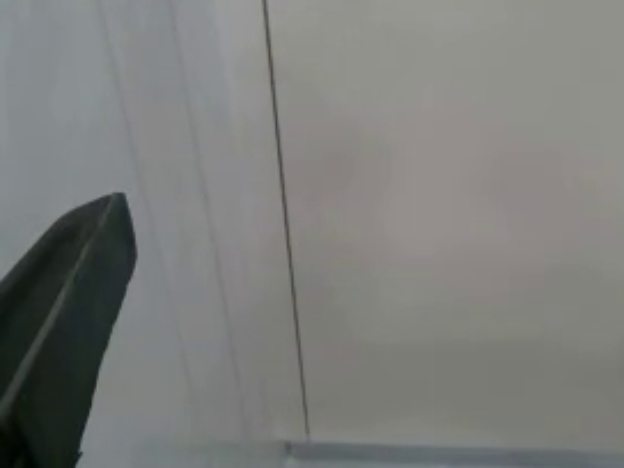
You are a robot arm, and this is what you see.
How far off is the surface at (602,441) from whoever took this picture, in cm? Return JSON. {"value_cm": 81.4}
I'd like to know the distance between the surface at (462,276) and the double cabinet doors at pixel (547,150). Use cm. Return JSON. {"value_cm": 14.8}
Seen from the camera, which is farther off, the surface at (315,17) or the surface at (35,147)? Return JSON. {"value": "surface at (315,17)"}
Quick one: depth of the double cabinet doors at pixel (547,150), in cm? Return JSON. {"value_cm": 58.9}
When you look at this picture and think about how far things are from the camera, which would you say is nearer, the surface at (462,276) or the surface at (494,108)? Return JSON. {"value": "surface at (494,108)"}
Using depth, how far is the surface at (35,147) from the surface at (315,17), in cm? Return JSON. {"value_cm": 30.5}
